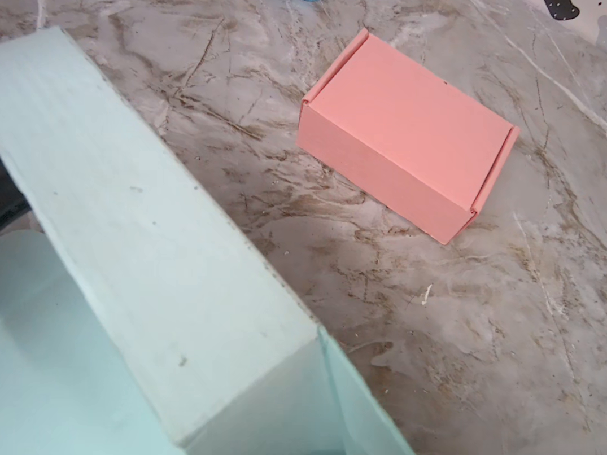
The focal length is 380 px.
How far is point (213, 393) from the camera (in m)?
0.077
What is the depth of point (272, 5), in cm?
38.3
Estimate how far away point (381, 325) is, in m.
0.274
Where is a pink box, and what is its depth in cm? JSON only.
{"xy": [389, 126], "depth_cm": 29.1}
